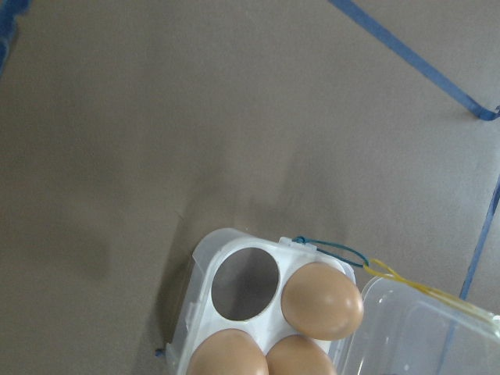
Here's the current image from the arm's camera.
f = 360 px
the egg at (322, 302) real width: 4.6 centimetres
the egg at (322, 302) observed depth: 20.3 centimetres
